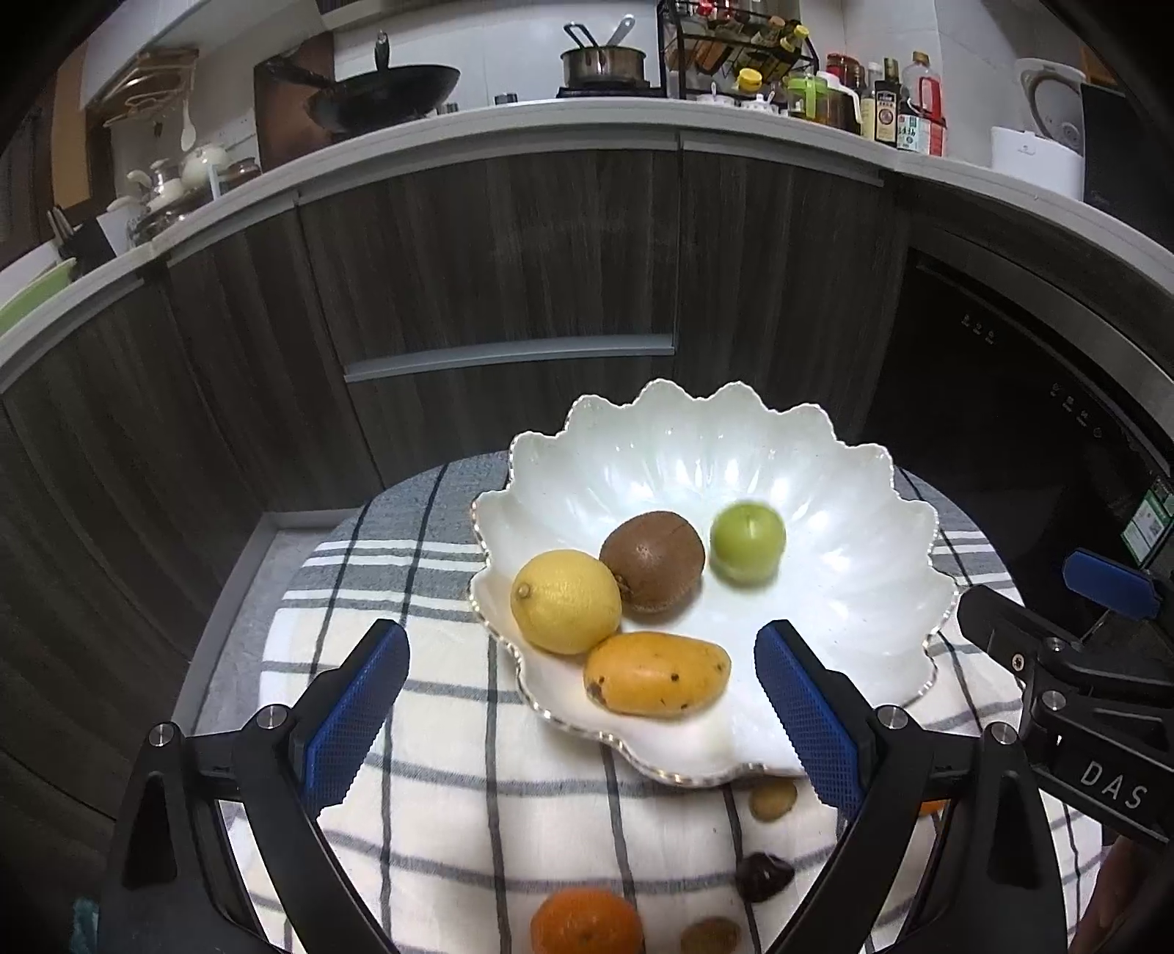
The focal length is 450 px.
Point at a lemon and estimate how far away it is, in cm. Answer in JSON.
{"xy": [566, 600], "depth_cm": 20.5}
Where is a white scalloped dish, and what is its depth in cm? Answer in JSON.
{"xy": [828, 477], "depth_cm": 29.9}
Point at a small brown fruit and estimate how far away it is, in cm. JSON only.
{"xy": [772, 798], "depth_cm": 16.8}
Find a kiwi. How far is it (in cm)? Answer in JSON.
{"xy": [653, 562], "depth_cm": 24.0}
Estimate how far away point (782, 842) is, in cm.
16.2
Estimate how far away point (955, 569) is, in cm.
27.1
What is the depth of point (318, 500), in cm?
93.2
